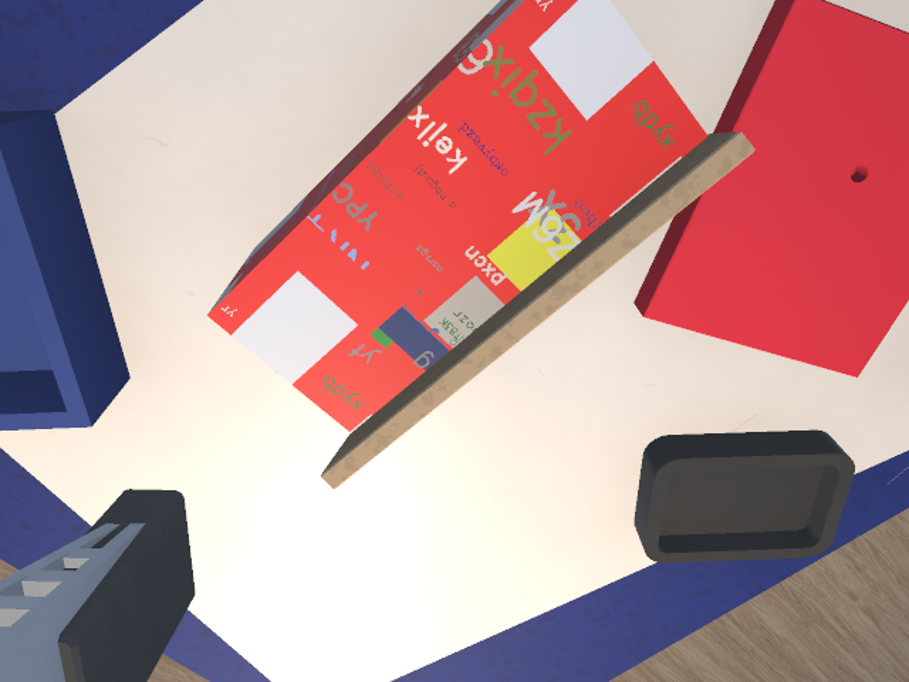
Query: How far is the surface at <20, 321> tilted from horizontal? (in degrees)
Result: 0
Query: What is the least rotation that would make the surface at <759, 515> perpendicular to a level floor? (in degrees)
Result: 90
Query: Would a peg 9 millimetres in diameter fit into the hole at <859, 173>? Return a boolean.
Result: false
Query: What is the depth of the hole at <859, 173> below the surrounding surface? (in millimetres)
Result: 7
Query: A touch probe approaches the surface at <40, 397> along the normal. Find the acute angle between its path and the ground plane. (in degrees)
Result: 0
